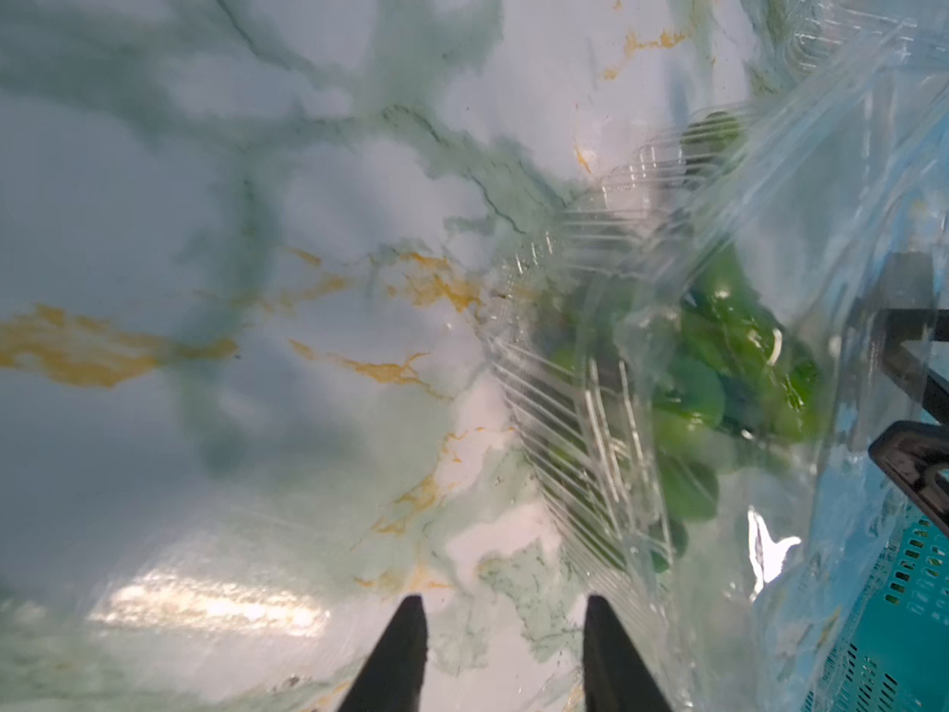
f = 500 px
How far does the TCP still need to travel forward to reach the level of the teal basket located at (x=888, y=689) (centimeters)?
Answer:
15.1
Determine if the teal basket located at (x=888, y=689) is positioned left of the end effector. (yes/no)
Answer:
No.
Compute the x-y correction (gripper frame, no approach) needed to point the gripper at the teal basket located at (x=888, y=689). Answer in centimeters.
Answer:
right 27.9, down 28.2
